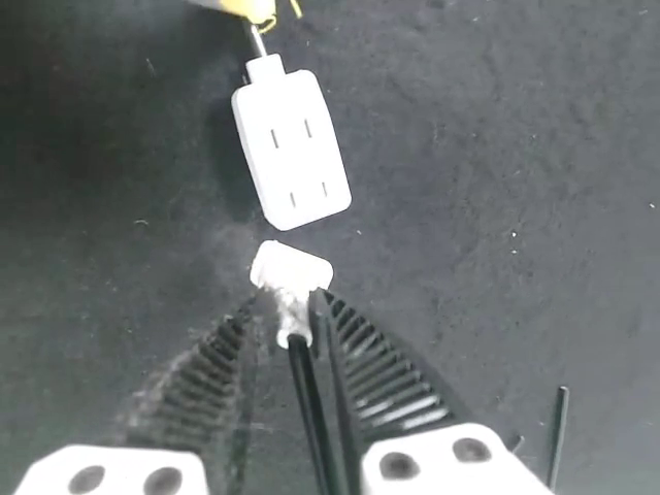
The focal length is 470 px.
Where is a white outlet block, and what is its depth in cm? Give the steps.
Location: (290, 155)
Edges: (262, 57), (314, 220)
Span in pixels = √((314 − 262)² + (220 − 57)²) = 171 px
Physical span ≈ 5.6 cm
Distance from the camera = focal length × physical span ÷ span in pixels = 470 × 5.6 ÷ 171 = 15.4 cm
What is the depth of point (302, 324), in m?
0.126
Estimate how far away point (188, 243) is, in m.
0.170
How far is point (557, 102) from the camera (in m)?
0.205
